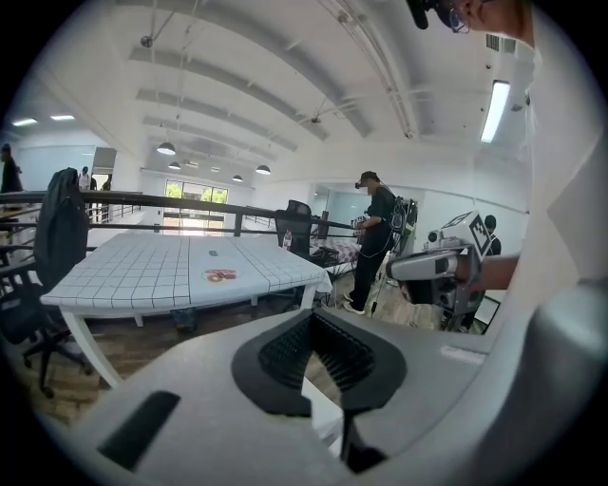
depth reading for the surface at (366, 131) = 9.8 feet
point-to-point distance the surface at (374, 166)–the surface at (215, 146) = 18.2 feet
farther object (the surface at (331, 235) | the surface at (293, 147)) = the surface at (293, 147)
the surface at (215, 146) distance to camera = 14.0 feet
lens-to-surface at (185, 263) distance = 1.7 feet
